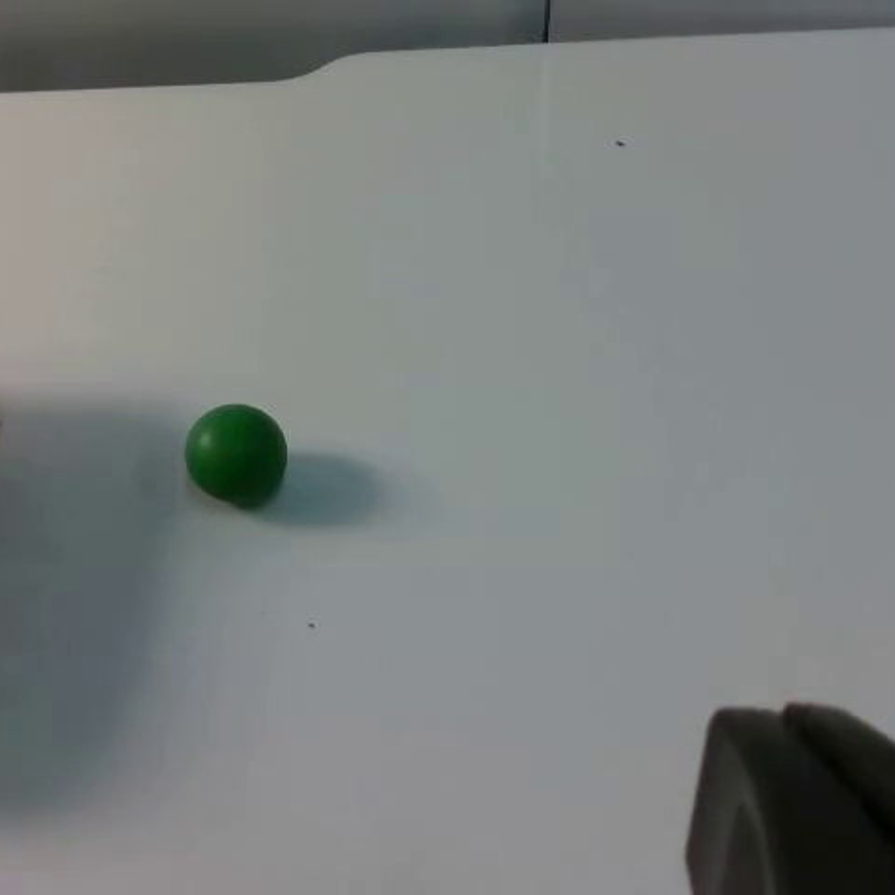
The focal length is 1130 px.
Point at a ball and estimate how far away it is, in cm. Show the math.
Pixel: (237, 452)
Endpoints: (186, 437), (283, 470)
Apparent size = √((283 - 186)² + (470 - 437)²) = 102 px
True size ≈ 4.4 cm
Distance from the camera = focal length · true size / apparent size = 1130 · 4.4 / 102 = 48.7 cm
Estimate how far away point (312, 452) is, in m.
0.520
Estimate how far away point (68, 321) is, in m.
0.590
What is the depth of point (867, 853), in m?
0.090
